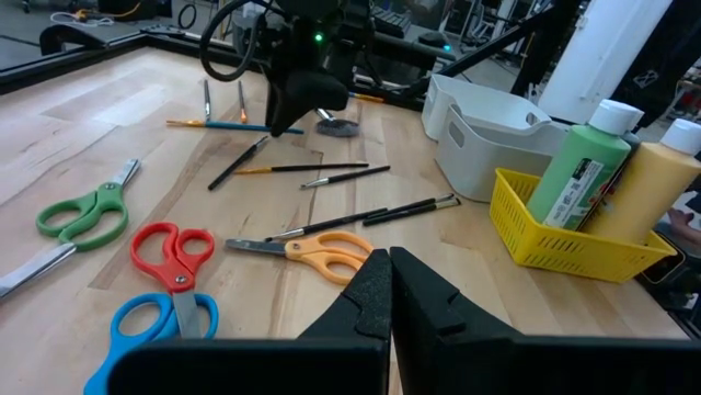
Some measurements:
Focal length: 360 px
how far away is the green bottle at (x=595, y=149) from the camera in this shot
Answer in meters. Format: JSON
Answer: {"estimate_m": 0.30}
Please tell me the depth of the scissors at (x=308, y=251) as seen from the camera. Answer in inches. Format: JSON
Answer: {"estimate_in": 11}
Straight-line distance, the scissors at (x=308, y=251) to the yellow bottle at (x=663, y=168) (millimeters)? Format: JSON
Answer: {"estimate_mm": 308}
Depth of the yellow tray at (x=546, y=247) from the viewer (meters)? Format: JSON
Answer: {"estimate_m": 0.33}
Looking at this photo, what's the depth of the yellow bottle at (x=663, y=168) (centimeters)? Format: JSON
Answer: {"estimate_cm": 30}
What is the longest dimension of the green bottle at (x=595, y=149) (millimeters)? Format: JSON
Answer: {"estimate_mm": 118}
